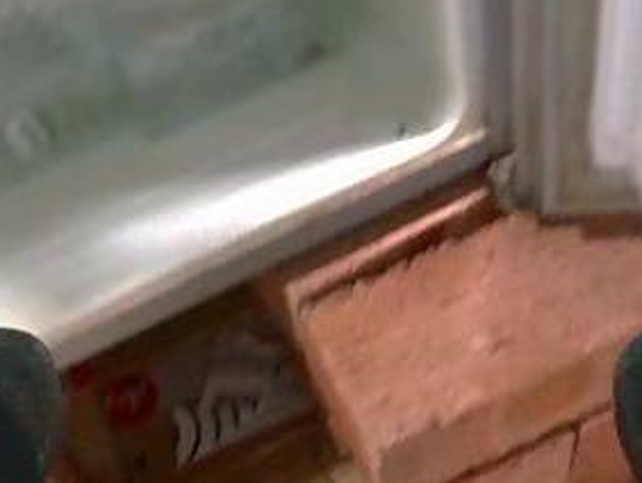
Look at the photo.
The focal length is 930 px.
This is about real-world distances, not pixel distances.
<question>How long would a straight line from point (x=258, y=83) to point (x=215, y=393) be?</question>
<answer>25.1 cm.</answer>
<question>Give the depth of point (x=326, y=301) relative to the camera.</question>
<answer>45.3 cm.</answer>
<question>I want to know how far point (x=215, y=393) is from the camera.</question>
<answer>65.1 cm.</answer>
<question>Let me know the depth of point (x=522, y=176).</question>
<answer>44.6 cm.</answer>
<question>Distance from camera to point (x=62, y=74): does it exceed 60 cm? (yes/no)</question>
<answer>No.</answer>
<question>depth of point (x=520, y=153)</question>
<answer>43.5 cm.</answer>
